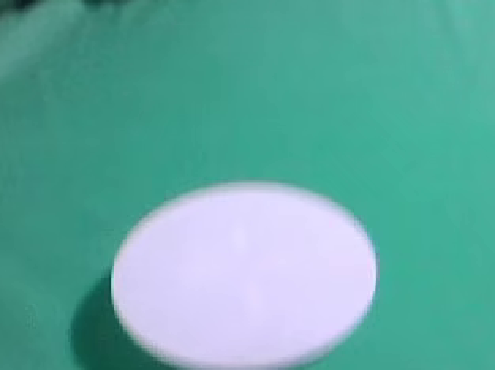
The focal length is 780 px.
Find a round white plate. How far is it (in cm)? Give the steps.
Pixel: (242, 279)
Endpoints: (111, 279), (375, 279)
Size in pixels = 375 − 111 = 264 px
True size ≈ 11.8 cm
Depth = focal length × true size ÷ size in pixels = 780 × 11.8 ÷ 264 = 34.9 cm
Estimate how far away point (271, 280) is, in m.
0.35
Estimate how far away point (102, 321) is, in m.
0.35
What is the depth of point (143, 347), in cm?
33.4
